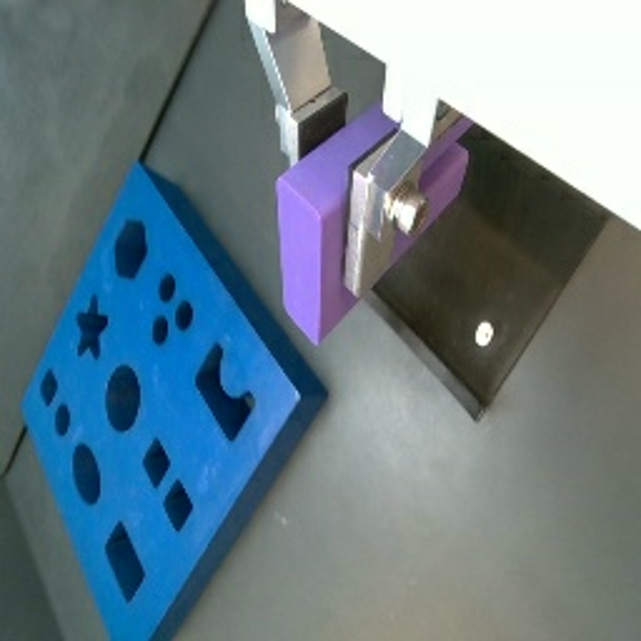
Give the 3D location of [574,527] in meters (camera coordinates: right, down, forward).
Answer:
(0.155, 0.091, 0.230)

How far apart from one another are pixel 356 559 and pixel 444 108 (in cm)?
25.4

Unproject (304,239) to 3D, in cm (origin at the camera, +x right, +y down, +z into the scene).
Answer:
(-0.3, -2.1, 12.8)

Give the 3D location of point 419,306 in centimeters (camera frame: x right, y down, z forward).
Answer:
(7.4, -0.9, 27.2)

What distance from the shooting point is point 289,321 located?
0.325 meters

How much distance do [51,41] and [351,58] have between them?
0.280m

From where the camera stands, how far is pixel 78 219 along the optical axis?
0.413 metres

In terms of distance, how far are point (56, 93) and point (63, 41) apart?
37 mm

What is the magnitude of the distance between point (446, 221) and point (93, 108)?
1.140 ft

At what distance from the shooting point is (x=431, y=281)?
0.887 ft

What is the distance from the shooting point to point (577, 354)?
0.774ft

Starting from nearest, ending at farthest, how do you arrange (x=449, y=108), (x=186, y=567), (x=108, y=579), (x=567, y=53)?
(x=567, y=53)
(x=449, y=108)
(x=186, y=567)
(x=108, y=579)

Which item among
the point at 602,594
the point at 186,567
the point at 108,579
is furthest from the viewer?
the point at 108,579

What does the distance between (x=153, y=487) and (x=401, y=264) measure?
23.1 centimetres

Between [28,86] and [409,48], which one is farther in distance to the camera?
[28,86]

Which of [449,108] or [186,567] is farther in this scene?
[186,567]

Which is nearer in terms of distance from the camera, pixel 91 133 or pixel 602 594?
pixel 602 594

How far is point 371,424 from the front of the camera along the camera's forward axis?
0.945ft

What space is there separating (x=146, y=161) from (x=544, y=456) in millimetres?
412

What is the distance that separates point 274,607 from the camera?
0.310m

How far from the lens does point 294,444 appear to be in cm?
30.6

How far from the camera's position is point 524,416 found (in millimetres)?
246

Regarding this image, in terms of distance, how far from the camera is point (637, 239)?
0.228m
